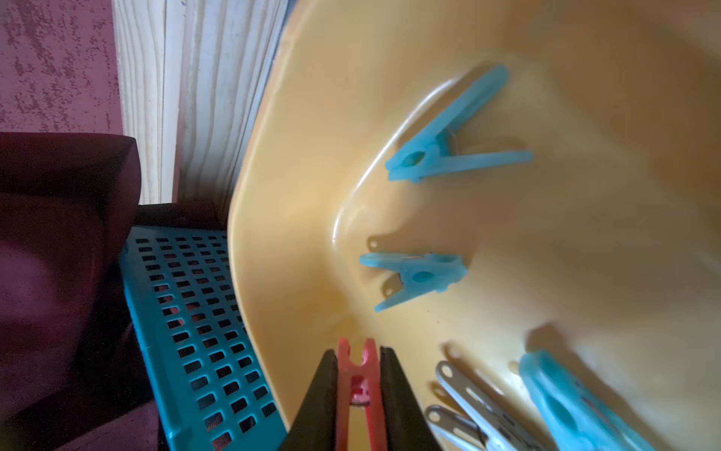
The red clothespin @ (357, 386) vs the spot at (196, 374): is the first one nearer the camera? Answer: yes
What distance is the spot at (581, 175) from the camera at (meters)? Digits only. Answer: 0.08
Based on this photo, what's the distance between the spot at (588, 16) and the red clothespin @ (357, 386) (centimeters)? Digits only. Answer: 12
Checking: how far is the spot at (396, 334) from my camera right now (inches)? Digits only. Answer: 6
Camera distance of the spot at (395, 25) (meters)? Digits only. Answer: 0.07
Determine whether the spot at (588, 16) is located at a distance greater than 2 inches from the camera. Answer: yes
